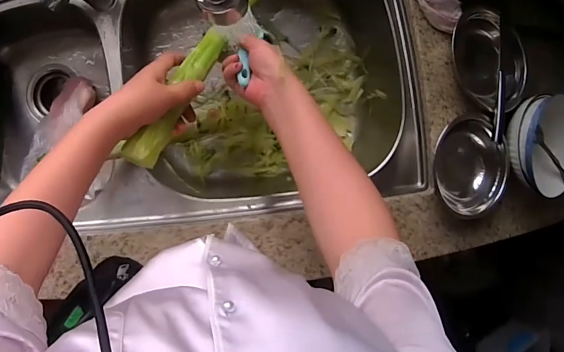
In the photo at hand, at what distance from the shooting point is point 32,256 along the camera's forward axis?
1.070ft

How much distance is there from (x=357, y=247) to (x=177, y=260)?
0.564 feet

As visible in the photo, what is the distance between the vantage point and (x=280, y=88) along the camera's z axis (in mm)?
459

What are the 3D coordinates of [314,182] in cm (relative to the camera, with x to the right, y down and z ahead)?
(3.5, 0.6, 43.5)

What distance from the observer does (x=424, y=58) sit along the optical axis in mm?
590

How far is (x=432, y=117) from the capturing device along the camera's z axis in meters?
0.599

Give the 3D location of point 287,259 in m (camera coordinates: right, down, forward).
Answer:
(0.011, 0.118, 0.582)

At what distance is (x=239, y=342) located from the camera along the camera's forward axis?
0.256 m

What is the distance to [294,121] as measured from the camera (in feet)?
1.475

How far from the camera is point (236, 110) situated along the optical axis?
644mm

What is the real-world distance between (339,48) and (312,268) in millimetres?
412

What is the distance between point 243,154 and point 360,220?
389 millimetres

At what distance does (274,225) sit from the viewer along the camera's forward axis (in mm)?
575

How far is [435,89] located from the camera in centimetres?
59.6

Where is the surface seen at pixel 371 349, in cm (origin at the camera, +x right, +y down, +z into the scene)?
(6.6, 11.4, 25.7)

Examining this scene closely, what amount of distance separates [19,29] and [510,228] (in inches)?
39.67
